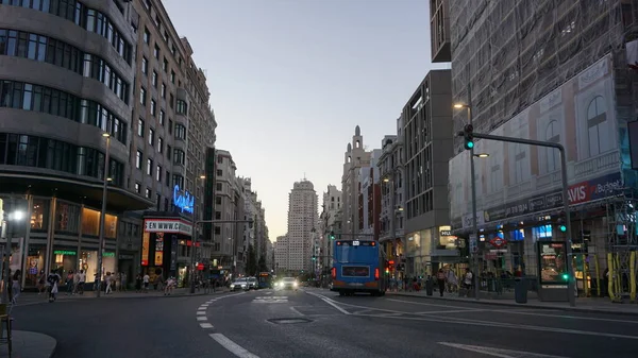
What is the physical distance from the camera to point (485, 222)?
129 ft

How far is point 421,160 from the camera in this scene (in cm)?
6338

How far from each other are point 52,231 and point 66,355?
3067 centimetres

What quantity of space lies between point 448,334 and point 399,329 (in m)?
1.22

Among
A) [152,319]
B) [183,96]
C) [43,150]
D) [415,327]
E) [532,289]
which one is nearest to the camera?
[415,327]

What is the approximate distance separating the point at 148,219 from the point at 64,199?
15508mm

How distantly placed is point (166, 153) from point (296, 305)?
45066mm

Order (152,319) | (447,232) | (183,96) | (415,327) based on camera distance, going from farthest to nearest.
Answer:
(183,96) > (447,232) > (152,319) > (415,327)

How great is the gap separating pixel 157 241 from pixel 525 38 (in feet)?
130

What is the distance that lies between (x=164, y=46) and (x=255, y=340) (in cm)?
5702

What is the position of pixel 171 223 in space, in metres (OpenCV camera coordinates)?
(-14.58, 4.42, 54.22)

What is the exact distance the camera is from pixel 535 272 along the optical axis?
35281 millimetres

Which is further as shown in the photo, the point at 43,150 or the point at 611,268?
the point at 43,150

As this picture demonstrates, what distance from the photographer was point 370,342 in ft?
32.3

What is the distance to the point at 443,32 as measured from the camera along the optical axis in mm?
55844

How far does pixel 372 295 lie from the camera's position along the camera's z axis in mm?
34781

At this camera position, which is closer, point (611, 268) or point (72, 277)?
point (611, 268)

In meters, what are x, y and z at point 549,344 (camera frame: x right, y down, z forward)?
(3.88, 2.79, 9.23)

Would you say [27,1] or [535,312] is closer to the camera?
[535,312]

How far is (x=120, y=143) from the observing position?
44375 millimetres

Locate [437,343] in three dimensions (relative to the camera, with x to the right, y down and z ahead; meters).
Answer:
(2.05, 2.85, 9.47)

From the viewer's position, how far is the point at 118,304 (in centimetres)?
2545

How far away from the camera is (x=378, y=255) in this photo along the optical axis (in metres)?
32.4
